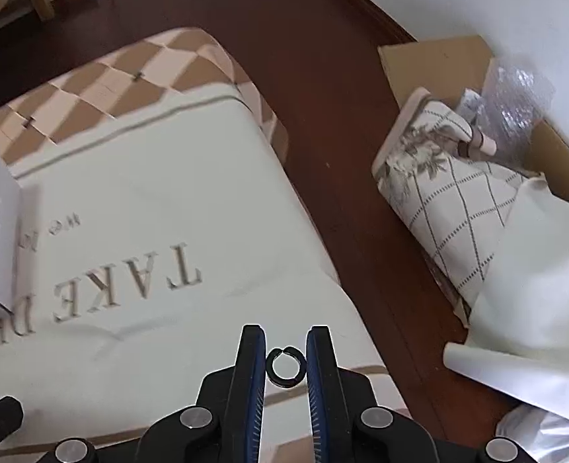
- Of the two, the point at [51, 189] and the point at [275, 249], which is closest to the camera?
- The point at [275, 249] is closer.
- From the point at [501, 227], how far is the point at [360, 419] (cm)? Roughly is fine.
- Straight line: 50 cm.
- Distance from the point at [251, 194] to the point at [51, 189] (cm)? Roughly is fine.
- It's about 16 cm.
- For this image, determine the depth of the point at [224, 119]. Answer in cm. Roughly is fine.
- Around 29 cm.
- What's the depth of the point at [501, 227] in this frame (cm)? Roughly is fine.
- Roughly 49 cm.
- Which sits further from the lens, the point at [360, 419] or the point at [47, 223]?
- The point at [47, 223] lies farther out.
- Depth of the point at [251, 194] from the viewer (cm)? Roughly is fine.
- About 25 cm.
